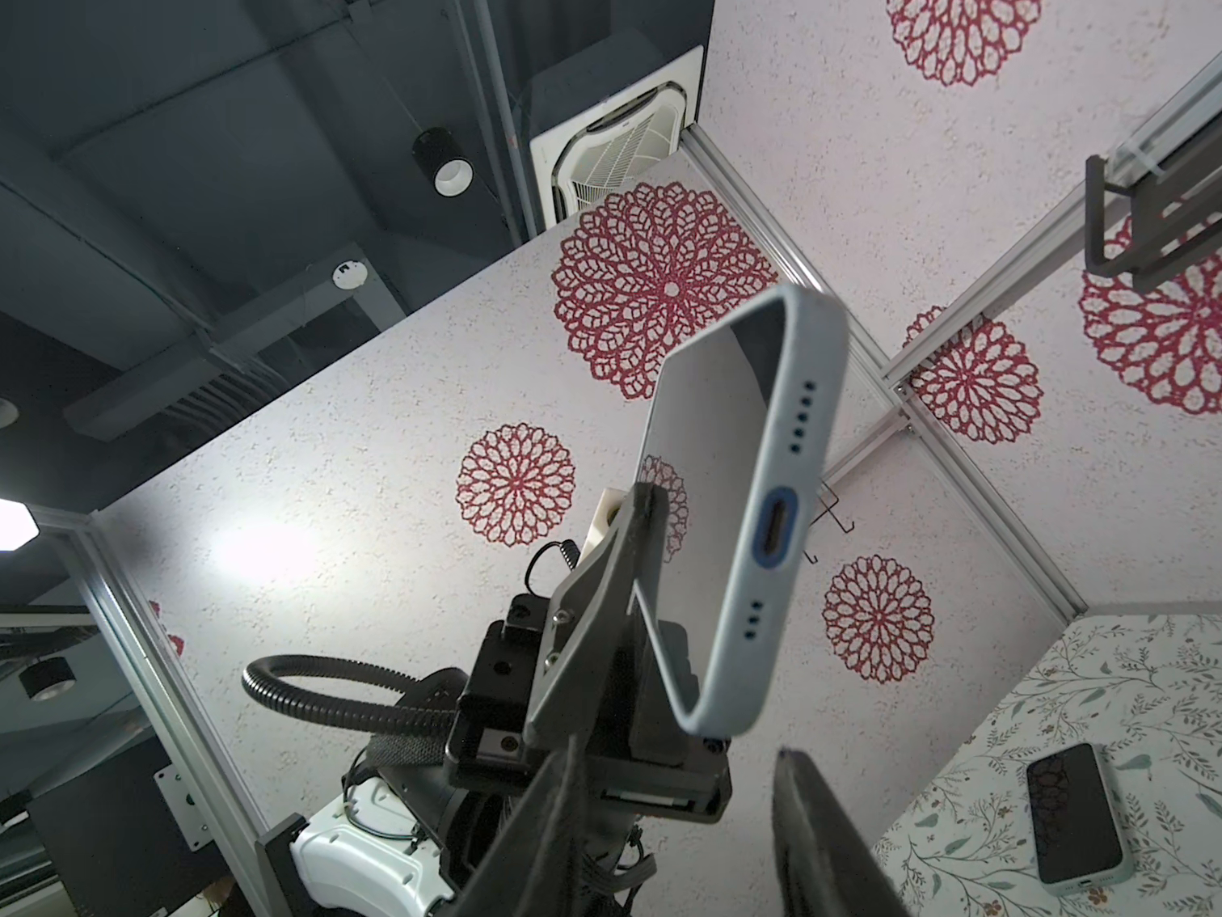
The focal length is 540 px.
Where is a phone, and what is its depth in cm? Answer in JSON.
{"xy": [1081, 847], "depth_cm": 46.3}
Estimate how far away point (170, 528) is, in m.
0.730
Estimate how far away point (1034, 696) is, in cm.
68.5
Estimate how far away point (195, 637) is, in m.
0.702
